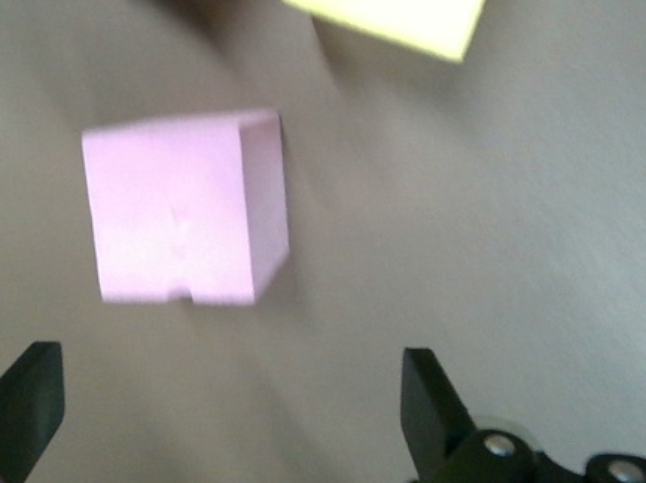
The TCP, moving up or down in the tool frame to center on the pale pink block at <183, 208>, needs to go 0.042 meters up.
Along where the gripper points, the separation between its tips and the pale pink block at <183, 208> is 0.040 meters.
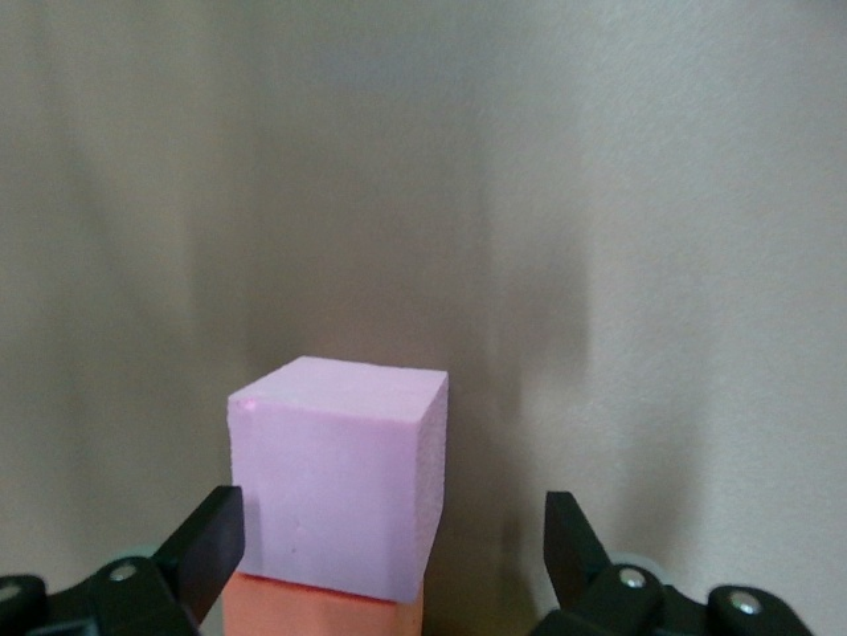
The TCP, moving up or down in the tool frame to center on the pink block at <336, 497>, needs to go 0.011 meters up.
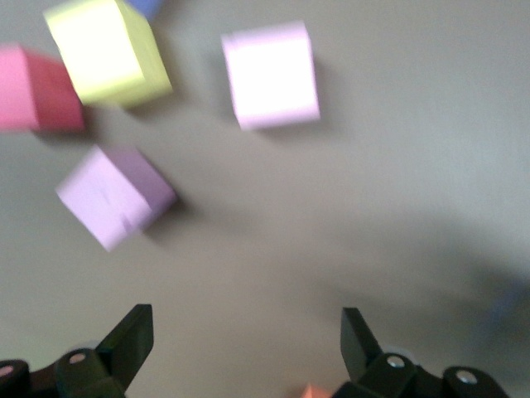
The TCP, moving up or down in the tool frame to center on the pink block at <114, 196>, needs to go 0.058 meters up.
